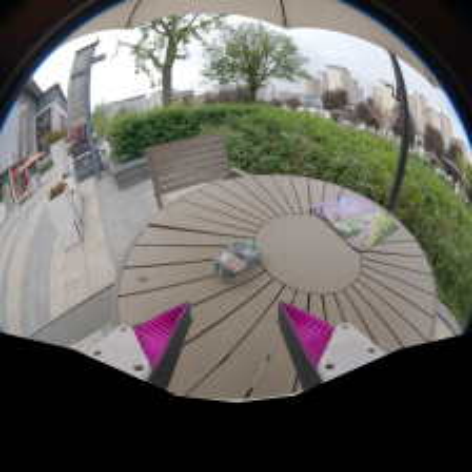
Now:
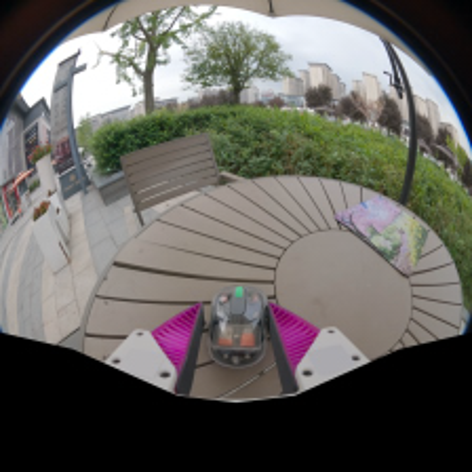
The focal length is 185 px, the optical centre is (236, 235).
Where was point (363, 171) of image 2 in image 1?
[362, 176]
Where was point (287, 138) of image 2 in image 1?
[296, 140]
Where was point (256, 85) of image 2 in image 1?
[273, 83]
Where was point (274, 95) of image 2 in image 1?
[292, 95]
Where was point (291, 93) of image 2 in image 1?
[308, 94]
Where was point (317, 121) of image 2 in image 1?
[327, 125]
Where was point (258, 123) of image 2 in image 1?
[270, 123]
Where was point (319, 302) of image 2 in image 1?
[281, 252]
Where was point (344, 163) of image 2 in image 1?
[346, 167]
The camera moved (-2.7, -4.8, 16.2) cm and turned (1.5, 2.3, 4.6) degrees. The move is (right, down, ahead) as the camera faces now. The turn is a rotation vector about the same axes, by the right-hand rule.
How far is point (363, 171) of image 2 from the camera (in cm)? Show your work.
In image 1: (362, 176)
Lens distortion: too large to triangulate
Depth by eye ≈ 123.3 cm
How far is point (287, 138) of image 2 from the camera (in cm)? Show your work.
In image 1: (296, 140)
Lens distortion: too large to triangulate
Depth by eye ≈ 180.7 cm
